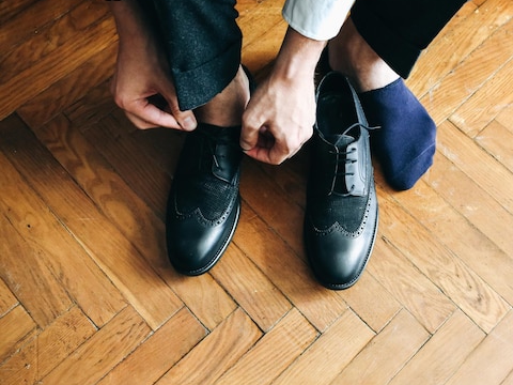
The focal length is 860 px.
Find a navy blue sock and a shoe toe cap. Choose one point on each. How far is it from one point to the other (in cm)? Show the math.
Navy blue sock: at (400, 133), depth: about 130.6 cm
Shoe toe cap: at (198, 243), depth: about 120.1 cm
Offset in the image plane: about 33.0 cm
Depth offset = 130.6 - 120.1 = 10.5 cm
Straight-line distance = sqrt(offset in the image plane^2 + depth offset^2) = sqrt(33.0^2 + 10.5^2) = 34.6 cm
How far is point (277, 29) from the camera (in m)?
1.446
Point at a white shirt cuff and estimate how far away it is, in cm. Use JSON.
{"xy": [316, 8], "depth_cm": 105.8}
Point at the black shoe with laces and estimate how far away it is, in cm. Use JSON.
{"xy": [339, 187], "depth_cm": 123.0}
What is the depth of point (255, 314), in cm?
120.6
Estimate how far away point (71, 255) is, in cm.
122.9
